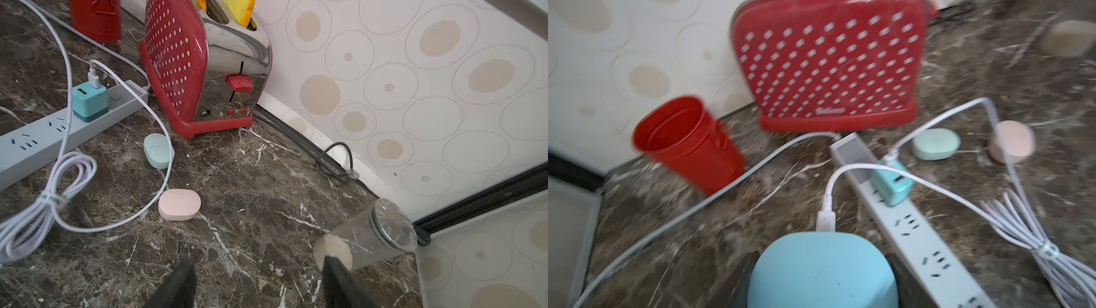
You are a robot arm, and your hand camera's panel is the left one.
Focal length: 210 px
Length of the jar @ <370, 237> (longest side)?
16.0 centimeters

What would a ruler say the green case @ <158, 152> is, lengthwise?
5.9 centimeters

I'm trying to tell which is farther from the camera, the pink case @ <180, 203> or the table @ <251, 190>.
the table

